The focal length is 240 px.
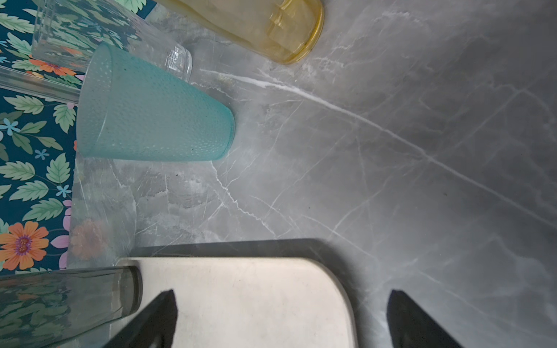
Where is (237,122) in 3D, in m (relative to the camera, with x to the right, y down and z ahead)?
(-0.042, -0.050, 0.249)

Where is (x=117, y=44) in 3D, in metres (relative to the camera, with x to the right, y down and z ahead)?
(-0.176, -0.133, 0.262)

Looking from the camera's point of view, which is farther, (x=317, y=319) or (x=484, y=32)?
(x=317, y=319)

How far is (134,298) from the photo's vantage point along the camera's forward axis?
13.00 inches

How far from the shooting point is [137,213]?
37.7 cm

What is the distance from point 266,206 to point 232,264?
0.064 meters

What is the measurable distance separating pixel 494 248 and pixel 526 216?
0.77 inches

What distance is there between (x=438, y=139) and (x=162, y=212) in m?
0.318

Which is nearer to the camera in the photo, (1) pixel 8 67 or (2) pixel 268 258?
(2) pixel 268 258

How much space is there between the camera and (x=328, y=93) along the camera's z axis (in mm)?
185

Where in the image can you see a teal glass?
(156,119)

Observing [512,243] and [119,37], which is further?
[119,37]

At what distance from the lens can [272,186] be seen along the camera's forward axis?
0.698 ft

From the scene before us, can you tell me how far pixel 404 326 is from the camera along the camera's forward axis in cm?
8.3

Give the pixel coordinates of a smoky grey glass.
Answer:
(54,315)

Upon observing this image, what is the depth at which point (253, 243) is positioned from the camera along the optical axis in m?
0.221

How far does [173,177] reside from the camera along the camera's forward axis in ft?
1.052

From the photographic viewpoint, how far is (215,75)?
11.04 inches

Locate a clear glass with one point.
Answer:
[96, 25]

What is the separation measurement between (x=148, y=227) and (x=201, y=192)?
132 millimetres
